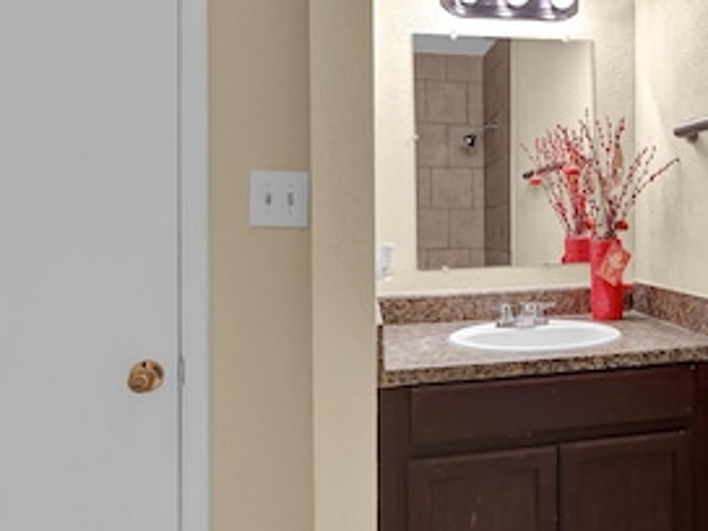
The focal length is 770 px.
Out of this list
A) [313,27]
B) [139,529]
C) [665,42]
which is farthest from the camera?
[665,42]

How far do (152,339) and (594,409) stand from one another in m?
0.97

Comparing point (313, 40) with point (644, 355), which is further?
point (644, 355)

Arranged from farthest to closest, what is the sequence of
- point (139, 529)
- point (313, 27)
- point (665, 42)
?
point (665, 42) > point (139, 529) > point (313, 27)

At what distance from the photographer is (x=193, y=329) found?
166 cm

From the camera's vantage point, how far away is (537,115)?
230 cm

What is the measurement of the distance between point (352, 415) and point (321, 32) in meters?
0.70

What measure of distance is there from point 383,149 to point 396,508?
1049 millimetres

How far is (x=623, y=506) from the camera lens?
5.79ft

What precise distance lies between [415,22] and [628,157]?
784 mm

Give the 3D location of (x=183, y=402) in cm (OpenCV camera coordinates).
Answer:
(-32, 27, 166)

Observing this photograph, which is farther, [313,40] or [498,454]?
[498,454]

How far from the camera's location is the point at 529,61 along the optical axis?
2297mm

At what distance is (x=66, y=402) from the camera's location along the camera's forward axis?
1.66 m

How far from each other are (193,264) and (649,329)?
121 centimetres

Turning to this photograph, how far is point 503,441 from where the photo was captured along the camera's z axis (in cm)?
174

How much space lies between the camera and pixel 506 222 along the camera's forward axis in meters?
2.32

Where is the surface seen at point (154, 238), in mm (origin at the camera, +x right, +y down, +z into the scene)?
(-372, -56, 1646)

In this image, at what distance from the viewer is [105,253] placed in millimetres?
1644

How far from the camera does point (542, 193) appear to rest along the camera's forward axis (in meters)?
2.30

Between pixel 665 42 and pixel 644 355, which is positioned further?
pixel 665 42

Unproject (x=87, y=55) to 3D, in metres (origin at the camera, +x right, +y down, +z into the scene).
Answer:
(-0.49, -0.41, 1.62)

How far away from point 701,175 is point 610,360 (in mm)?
569
